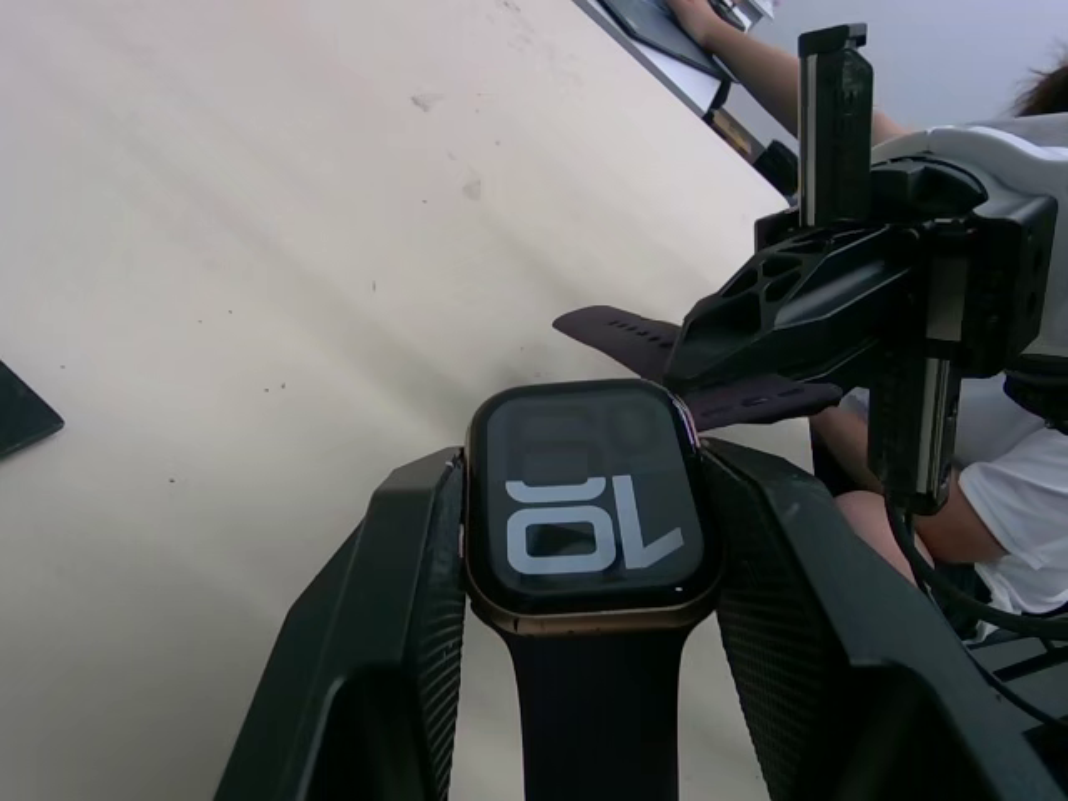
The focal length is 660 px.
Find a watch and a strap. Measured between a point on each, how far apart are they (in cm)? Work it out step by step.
Watch: at (591, 543), depth ≈ 8.5 cm
Strap: at (598, 696), depth ≈ 8.5 cm
Gap across the image ≈ 2.0 cm
Depth gap = 8.5 − 8.5 = 0.0 cm
Straight-line distance = √(gap across the image² + depth gap²) = √(2.0² + 0.0²) = 2.0 cm
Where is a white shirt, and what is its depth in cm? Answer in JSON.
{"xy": [1022, 483], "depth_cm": 78.4}
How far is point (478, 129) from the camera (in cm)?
33.8
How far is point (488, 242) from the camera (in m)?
0.287
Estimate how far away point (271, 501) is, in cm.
16.5
